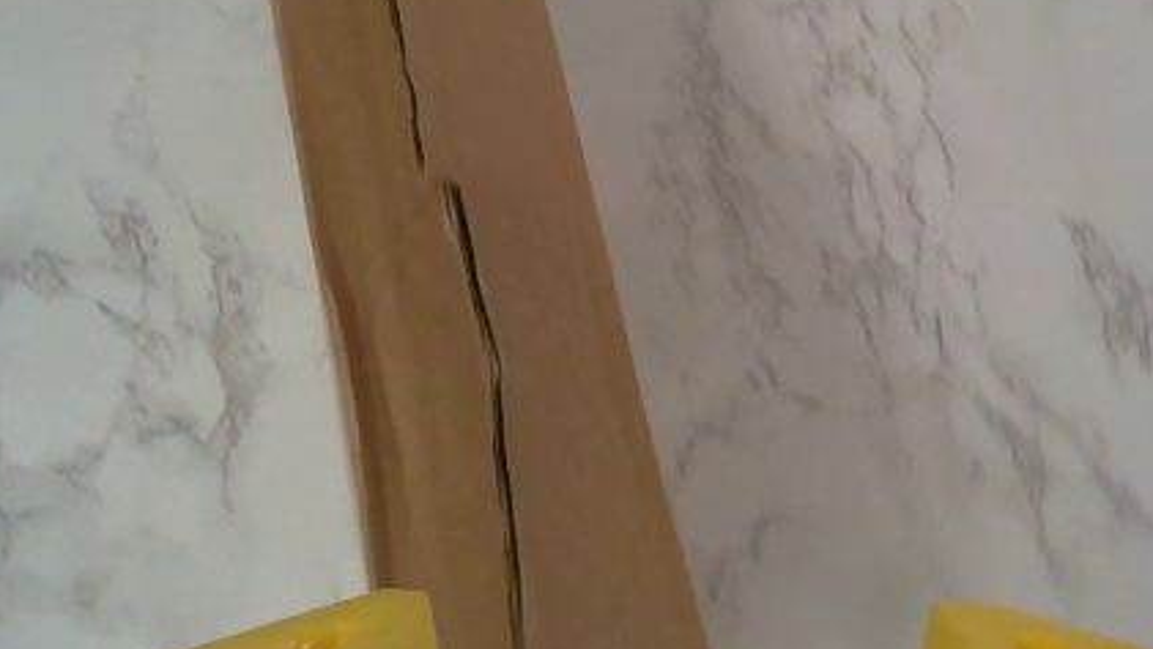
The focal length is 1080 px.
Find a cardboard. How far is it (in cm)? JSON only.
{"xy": [502, 442], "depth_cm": 18.4}
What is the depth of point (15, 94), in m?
0.363
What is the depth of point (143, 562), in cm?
31.7
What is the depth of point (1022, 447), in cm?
39.2
